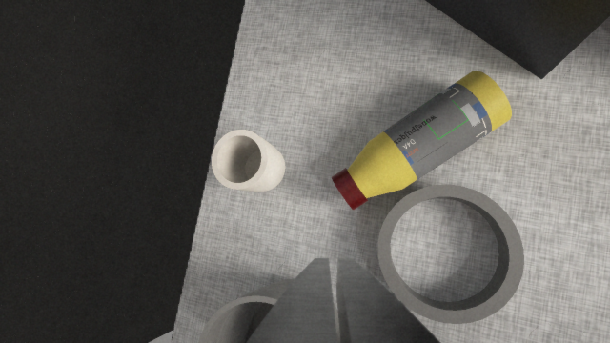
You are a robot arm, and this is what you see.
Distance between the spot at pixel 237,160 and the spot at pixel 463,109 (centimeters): 17.7
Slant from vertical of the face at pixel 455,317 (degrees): 90
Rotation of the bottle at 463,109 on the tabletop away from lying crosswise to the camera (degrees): 32
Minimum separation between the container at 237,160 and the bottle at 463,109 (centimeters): 4.4
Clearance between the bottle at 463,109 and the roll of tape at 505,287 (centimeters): 0.6
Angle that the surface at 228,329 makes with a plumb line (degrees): 2
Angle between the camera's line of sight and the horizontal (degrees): 74
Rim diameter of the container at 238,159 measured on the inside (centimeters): 3.6
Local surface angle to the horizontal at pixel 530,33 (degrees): 90
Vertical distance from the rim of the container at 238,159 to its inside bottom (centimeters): 4.7
